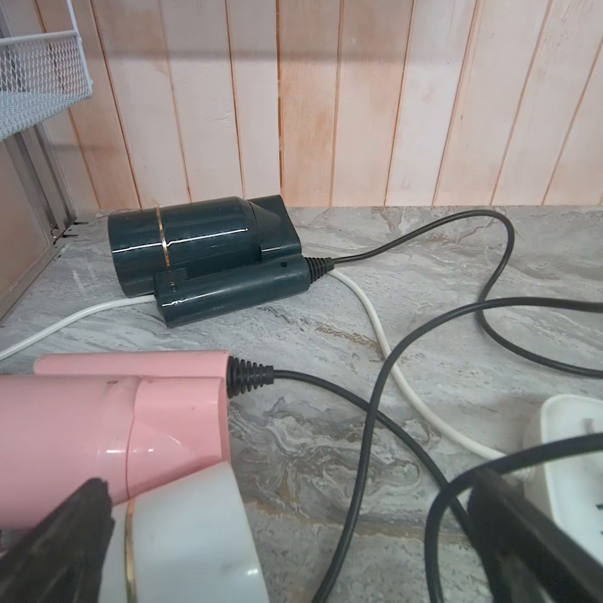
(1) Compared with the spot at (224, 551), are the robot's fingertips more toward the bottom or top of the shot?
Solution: top
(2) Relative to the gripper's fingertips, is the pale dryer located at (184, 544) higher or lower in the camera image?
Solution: lower
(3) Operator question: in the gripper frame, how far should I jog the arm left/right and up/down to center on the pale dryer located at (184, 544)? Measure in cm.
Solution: 3.5cm to the left / 3.7cm down
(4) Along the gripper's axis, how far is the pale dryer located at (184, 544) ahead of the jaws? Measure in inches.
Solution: 0.3in
